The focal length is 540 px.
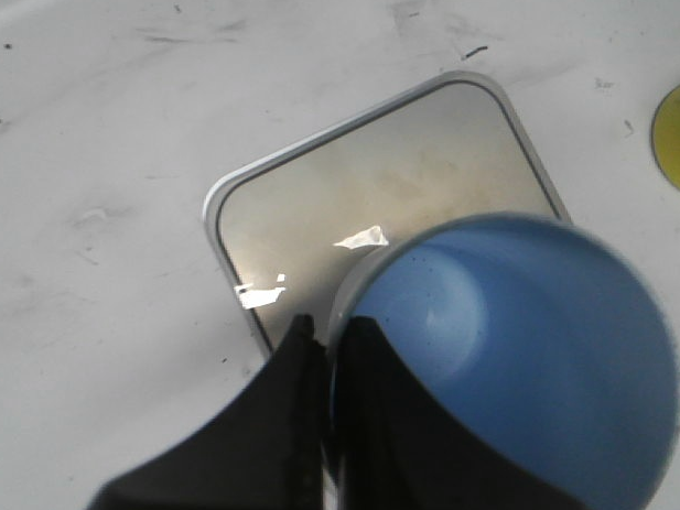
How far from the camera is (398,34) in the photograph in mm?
269

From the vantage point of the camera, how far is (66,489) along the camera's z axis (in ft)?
0.824

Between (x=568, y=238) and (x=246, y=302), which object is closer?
(x=568, y=238)

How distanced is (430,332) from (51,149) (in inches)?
7.83

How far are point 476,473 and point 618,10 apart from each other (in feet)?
0.959

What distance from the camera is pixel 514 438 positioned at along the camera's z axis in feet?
0.509

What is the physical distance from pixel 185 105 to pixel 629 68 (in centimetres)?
22.6

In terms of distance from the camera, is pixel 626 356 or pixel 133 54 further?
pixel 133 54

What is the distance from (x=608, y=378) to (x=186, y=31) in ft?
0.776

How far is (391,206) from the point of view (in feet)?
0.732

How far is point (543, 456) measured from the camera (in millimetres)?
146

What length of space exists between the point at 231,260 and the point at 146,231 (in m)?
0.062

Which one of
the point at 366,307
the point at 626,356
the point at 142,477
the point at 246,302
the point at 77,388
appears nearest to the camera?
the point at 142,477

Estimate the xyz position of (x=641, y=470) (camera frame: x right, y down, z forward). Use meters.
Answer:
(0.070, 0.050, 0.128)

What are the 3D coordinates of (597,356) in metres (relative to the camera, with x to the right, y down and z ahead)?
(0.069, 0.027, 0.147)

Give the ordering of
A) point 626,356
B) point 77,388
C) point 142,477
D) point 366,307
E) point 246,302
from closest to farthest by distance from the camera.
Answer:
point 142,477 < point 626,356 < point 366,307 < point 246,302 < point 77,388

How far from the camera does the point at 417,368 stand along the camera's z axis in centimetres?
18.4

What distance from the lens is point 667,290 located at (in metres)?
0.271

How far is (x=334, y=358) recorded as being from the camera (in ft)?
0.370

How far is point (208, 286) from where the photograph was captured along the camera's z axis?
259 mm

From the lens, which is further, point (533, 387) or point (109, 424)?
point (109, 424)

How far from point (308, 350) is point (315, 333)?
0.390ft

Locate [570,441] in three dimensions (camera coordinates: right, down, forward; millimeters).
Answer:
(60, 48, 143)
